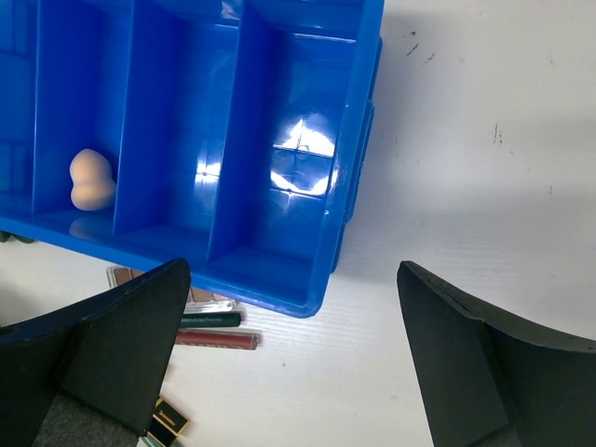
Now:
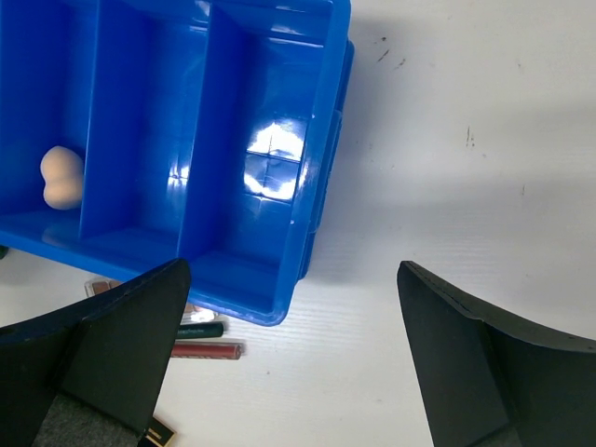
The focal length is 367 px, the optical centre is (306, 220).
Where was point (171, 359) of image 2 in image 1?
[189, 347]
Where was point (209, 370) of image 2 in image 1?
[226, 359]
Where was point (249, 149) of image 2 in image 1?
[276, 145]
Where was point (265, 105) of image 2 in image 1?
[293, 101]
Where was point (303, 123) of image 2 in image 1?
[331, 117]
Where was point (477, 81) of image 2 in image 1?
[507, 79]
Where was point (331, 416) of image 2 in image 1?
[345, 410]
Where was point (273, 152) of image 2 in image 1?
[301, 147]
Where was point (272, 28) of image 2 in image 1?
[302, 24]
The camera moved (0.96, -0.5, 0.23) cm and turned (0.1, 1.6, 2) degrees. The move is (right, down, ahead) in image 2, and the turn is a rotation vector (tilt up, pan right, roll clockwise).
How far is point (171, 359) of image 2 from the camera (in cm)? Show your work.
Match in image 1: (189, 347)
Lens distortion: small
With the camera's turn undone = (189, 347) rotated by (-0.1, -1.6, -2) degrees = (182, 353)
Disparity in x = 182 − 171 = 11 px
Pixels from centre = 182 − 306 = -124 px
Depth = (focal length × move right − pixels from centre × move ahead) ÷ disparity = (367 × 0.96 − (-124) × 0.23) ÷ 11 = (352.32 − (-28.52)) ÷ 11 = 380.84 ÷ 11 = 34.6 cm
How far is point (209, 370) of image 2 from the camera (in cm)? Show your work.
Match in image 1: (226, 359)
Lens distortion: small
With the camera's turn undone = (226, 359) rotated by (-0.1, -1.6, -2) degrees = (220, 364)
Disparity in x = 220 − 209 = 11 px
Pixels from centre = 220 − 306 = -86 px
Depth = (focal length × move right − pixels from centre × move ahead) ÷ disparity = (367 × 0.96 − (-86) × 0.23) ÷ 11 = (352.32 − (-19.78)) ÷ 11 = 372.1 ÷ 11 = 33.8 cm
